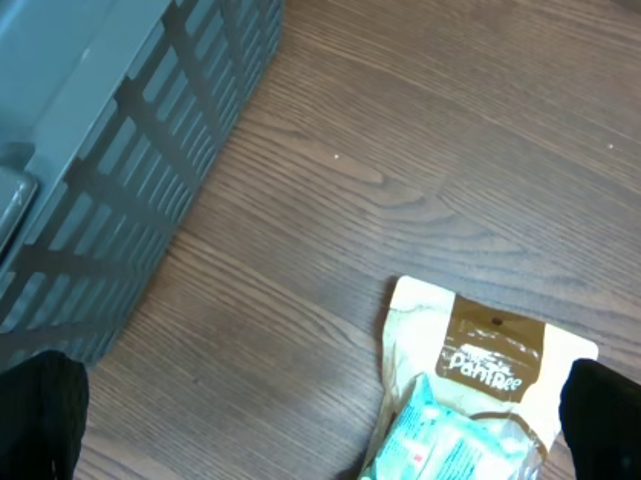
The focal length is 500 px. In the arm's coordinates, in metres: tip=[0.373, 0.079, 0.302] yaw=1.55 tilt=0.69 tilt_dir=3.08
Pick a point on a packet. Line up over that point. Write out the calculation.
Packet: pixel (478, 360)
Going straight down, the gripper lands at: (303, 336)
Offset right in the image ~ 0.123 m
Offset up in the image ~ -0.014 m
Image right, in the arm's axes = (cos(yaw), sin(yaw)) = (cos(1.55), sin(1.55)) = (0.021, 1.000)
Image up, in the arm's axes = (-sin(yaw), cos(yaw)) = (-1.000, 0.021)
Move = offset right * image right + offset up * image up = 0.123 * (0.021, 1.000) + (-0.014) * (-1.000, 0.021) = (0.017, 0.123) m
Target = tip + move = (0.373, 0.079) + (0.017, 0.123) = (0.390, 0.202) m
Length of the move = sqrt(0.017**2 + 0.123**2) = 0.124 m
Lined up already (within 0.02 m)? 0.124 >= 0.02, so no
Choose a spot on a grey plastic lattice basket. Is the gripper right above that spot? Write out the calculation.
Grey plastic lattice basket: pixel (49, 57)
Going straight down, the gripper lands at: (303, 336)
Offset right in the image ~ -0.219 m
Offset up in the image ~ 0.229 m
Image right, in the arm's axes = (cos(yaw), sin(yaw)) = (cos(1.55), sin(1.55)) = (0.021, 1.000)
Image up, in the arm's axes = (-sin(yaw), cos(yaw)) = (-1.000, 0.021)
Move = offset right * image right + offset up * image up = -0.219 * (0.021, 1.000) + 0.229 * (-1.000, 0.021) = (-0.234, -0.214) m
Target = tip + move = (0.373, 0.079) + (-0.234, -0.214) = (0.139, -0.135) m
Length of the move = sqrt((-0.234)**2 + (-0.214)**2) = 0.317 m
Lined up (within 0.02 m)? 0.317 >= 0.02, so no
